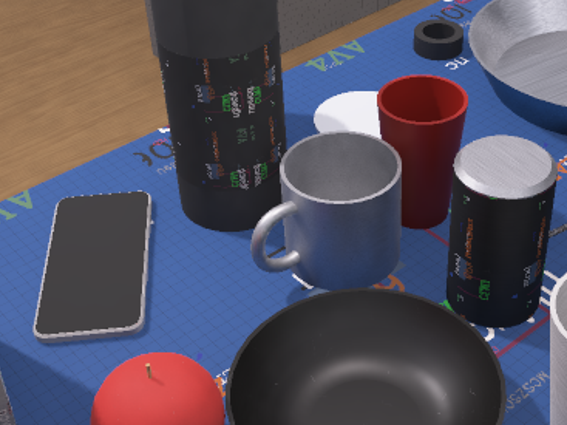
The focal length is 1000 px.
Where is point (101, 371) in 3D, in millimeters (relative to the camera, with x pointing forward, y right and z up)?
(680, -121, -106)

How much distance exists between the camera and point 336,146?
745 millimetres

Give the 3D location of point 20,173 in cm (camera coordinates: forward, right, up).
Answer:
(236.0, -60.5, 9.0)

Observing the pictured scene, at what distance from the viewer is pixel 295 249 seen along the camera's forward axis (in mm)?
722

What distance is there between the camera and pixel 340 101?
2.989 feet

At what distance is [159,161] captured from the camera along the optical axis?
860 millimetres

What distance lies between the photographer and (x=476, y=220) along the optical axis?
2.066 ft

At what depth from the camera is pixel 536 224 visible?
628mm

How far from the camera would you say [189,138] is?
73.7 centimetres

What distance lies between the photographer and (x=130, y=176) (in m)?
0.846

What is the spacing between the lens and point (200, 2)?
0.659 metres

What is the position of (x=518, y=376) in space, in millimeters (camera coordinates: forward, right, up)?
(653, 154, -107)
